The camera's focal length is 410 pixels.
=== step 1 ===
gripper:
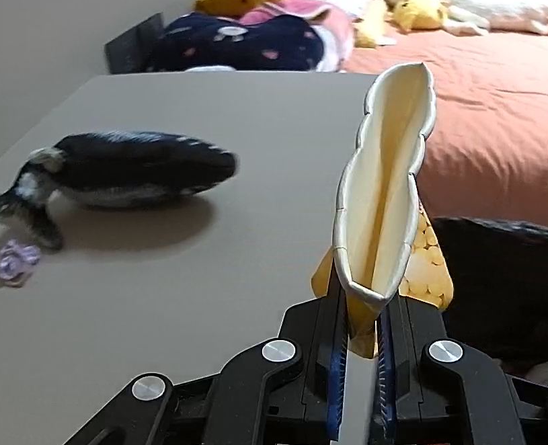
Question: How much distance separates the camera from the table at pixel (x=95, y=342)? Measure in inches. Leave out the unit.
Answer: 9.9

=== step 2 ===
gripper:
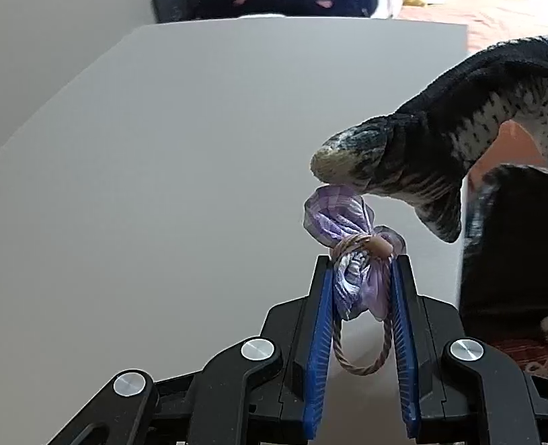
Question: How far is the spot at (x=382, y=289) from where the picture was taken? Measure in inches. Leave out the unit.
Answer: 4.3

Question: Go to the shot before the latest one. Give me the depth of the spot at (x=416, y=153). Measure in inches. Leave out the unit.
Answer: 4.1

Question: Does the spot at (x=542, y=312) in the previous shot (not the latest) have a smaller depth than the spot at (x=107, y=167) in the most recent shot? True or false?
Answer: False

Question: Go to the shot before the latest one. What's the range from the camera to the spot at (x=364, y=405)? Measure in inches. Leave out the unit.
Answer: 7.9

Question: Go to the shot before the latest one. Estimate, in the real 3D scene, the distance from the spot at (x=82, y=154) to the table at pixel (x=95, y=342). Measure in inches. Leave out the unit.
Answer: 5.5

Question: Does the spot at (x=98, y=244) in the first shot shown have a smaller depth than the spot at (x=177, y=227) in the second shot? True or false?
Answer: False

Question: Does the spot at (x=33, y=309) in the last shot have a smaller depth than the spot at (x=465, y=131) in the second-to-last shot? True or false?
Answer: True

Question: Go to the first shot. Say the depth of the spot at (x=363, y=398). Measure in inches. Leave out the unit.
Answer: 8.0

